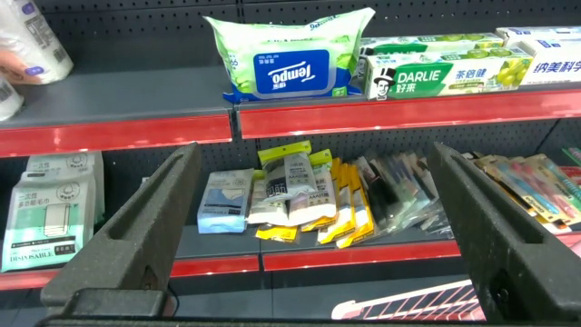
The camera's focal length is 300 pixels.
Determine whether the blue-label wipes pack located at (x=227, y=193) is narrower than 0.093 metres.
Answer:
No.
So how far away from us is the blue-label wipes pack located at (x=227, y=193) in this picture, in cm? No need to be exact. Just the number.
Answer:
80
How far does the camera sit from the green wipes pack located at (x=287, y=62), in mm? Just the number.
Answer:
365
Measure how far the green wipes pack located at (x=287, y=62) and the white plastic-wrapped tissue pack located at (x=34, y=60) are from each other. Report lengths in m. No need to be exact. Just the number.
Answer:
0.40
